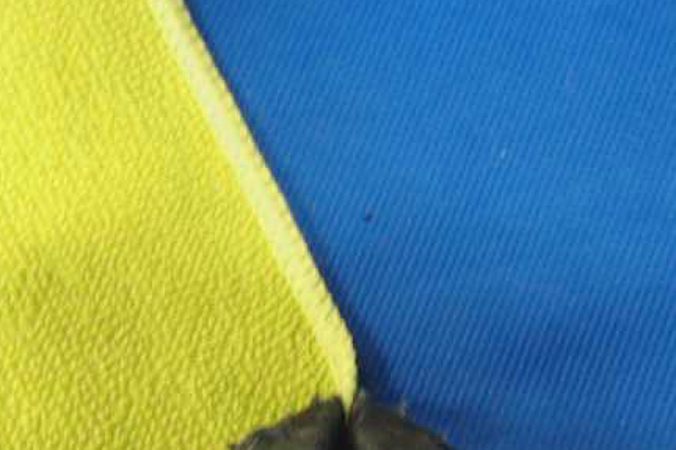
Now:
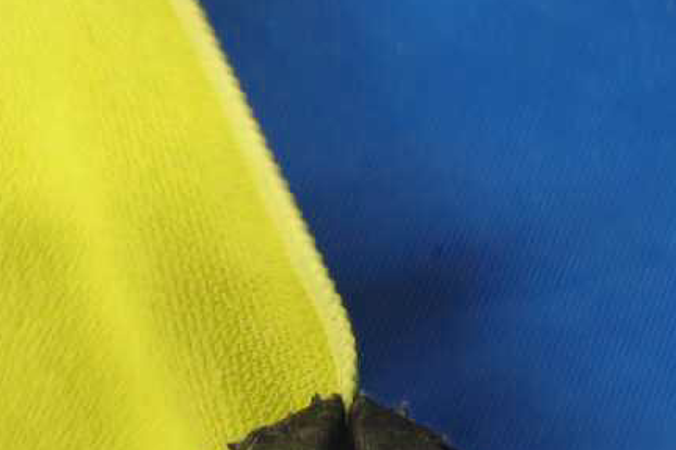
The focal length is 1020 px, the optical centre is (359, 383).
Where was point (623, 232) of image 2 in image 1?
[572, 160]
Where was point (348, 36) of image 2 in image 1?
out of view
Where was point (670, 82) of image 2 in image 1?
out of view
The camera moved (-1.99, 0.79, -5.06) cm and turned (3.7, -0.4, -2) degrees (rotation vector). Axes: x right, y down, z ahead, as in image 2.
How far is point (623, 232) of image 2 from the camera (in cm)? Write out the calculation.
Match in image 1: (572, 160)
Lens distortion: small
Without the rotation = (572, 160) rotated by (-3.7, 0.4, 2) degrees = (583, 235)
Parallax in x = 583 - 623 = -40 px
Pixels from centre = 583 - 359 = 224 px
Depth = (focal length * move right - pixels from centre * move ahead) / parallax = (1020 * (-1.99) - 224 * (-5.06)) / (-40) = (-2029.8 - (-1133.44)) / (-40) = -896.36 / (-40) = 22.4 cm
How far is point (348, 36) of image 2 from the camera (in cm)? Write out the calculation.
Match in image 1: out of view, so can't triangulate
Estimated depth ~ 23.4 cm
